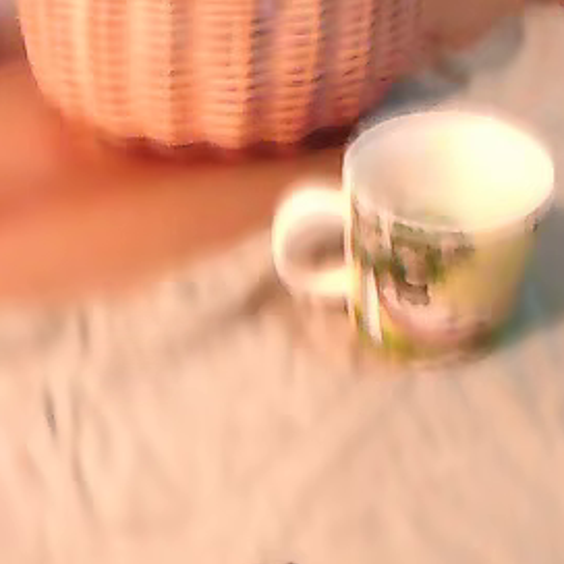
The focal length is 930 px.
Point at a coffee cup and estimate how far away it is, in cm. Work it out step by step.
Location: (440, 204)
Edges: (365, 342), (449, 108)
Apparent span = sqrt((449 - 365)**2 + (342 - 108)**2) = 249 px
Actual span ~ 10.4 cm
Depth = focal length * actual span / apparent span = 930 * 10.4 / 249 = 38.8 cm
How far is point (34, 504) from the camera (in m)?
0.352
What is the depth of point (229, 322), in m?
0.416
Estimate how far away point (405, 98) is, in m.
0.544
